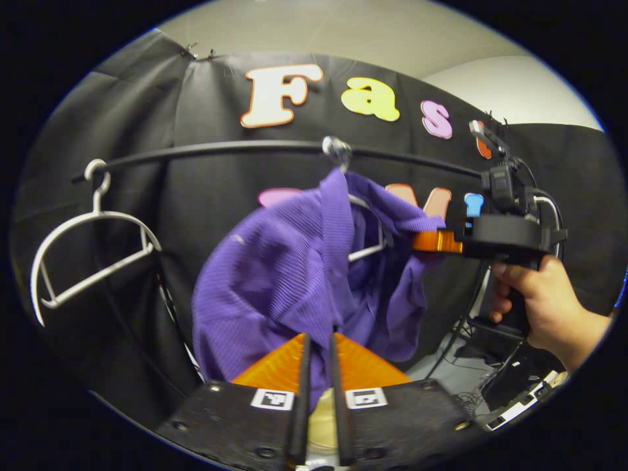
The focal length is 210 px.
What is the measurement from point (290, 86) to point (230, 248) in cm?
69.4

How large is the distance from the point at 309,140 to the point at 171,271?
0.606 m

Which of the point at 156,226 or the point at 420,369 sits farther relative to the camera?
the point at 420,369

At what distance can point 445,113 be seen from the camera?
649 millimetres

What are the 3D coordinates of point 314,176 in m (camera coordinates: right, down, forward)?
(0.002, -0.202, 0.606)

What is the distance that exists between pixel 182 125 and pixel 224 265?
2.106ft

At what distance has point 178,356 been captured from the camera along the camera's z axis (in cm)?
48.1

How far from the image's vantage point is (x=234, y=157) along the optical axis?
1.799 ft

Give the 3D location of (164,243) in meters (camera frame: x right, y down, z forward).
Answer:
(-0.427, 0.022, 0.486)

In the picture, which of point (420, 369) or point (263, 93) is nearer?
point (263, 93)

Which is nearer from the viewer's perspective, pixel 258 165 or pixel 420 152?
pixel 258 165

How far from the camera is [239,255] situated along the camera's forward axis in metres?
0.135

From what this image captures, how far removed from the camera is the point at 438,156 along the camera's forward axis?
2.182 feet

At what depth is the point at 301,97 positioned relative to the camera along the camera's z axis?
1.767ft

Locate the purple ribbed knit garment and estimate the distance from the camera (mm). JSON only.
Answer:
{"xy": [288, 274], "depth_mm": 153}

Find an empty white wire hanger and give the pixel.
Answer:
(91, 256)

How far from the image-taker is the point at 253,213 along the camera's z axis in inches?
23.24

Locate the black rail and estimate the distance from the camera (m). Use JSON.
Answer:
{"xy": [216, 148], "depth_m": 0.213}

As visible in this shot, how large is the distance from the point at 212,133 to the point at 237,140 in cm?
9.0

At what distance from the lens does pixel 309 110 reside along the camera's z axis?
1.824ft
